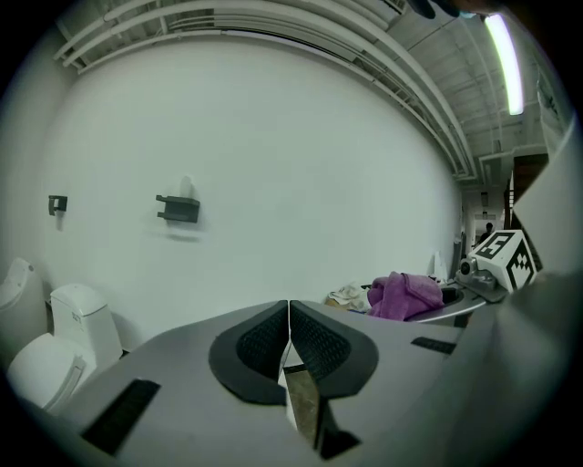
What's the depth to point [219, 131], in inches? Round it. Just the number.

20

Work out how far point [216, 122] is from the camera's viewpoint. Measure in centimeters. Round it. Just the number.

50

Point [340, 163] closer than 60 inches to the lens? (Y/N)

Y

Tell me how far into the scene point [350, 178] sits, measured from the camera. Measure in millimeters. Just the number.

724

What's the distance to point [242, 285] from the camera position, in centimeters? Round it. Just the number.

60

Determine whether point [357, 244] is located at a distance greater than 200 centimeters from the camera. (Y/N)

N

